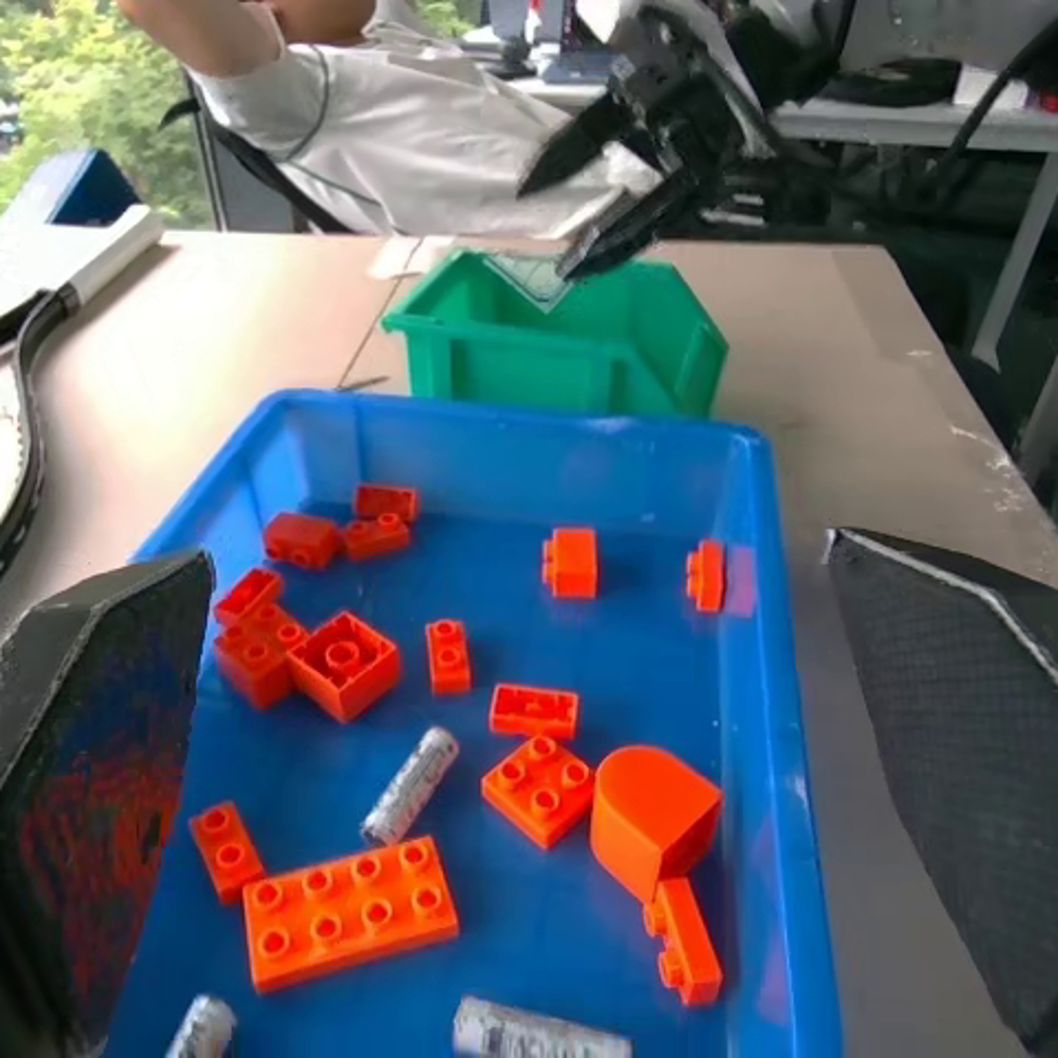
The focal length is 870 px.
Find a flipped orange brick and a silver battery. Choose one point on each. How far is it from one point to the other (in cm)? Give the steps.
Flipped orange brick: pixel (322, 920), depth: about 24.8 cm
Silver battery: pixel (411, 787), depth: about 28.0 cm
Offset in the image plane: about 3.8 cm
Depth offset = 28.0 - 24.8 = 3.2 cm
Total distance = sqrt(offset in the image plane^2 + depth offset^2) = sqrt(3.8^2 + 3.2^2) = 5.0 cm
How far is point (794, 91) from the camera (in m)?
0.36
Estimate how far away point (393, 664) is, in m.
0.32
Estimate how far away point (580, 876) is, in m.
0.27
